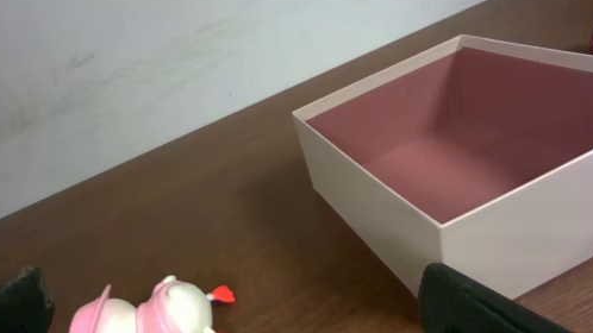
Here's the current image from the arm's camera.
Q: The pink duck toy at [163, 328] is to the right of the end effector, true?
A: No
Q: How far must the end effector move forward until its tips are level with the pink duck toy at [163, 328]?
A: Roughly 11.5cm
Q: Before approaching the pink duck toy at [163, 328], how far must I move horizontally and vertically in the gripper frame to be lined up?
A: Left 5.2cm, down 15.8cm
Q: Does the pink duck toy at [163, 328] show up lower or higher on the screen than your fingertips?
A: Lower
